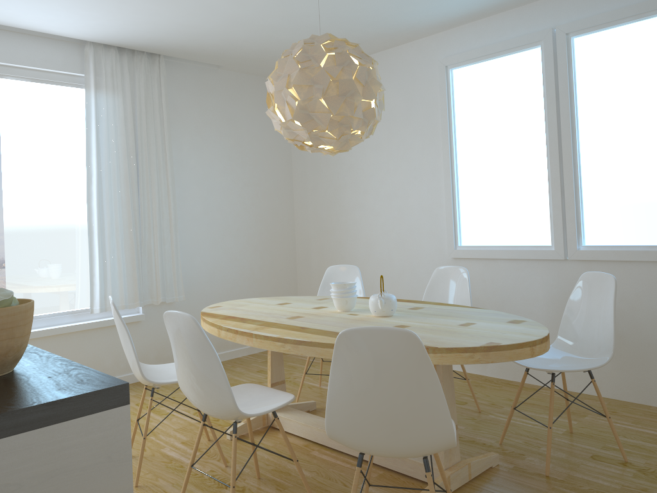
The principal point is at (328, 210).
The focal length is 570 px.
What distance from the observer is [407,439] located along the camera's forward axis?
181cm

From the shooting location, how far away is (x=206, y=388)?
2260 millimetres

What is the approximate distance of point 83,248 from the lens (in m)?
4.46

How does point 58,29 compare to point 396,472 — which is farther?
point 58,29

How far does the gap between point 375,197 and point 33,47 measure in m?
2.95

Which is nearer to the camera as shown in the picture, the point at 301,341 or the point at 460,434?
the point at 301,341

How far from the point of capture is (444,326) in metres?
2.60

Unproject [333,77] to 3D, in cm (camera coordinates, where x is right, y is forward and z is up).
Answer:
(3, 273, 64)

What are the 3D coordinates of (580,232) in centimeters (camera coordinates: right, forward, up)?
(167, 377, -14)

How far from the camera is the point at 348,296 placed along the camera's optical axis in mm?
3122

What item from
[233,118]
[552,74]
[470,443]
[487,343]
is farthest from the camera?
[233,118]

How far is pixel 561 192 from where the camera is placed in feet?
12.6

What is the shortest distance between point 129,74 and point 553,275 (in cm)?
363

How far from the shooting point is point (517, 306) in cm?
413

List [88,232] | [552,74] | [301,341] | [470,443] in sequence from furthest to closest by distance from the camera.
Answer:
[88,232], [552,74], [470,443], [301,341]

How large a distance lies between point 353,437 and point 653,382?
2.54m

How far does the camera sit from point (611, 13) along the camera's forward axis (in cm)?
358

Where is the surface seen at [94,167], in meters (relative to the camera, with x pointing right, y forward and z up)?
(-1.81, 4.40, 0.33)

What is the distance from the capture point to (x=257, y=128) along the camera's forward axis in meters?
5.60

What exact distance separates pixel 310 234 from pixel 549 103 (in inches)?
105

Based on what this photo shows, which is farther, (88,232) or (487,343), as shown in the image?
(88,232)

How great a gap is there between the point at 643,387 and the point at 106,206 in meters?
3.96

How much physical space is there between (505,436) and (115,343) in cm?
301
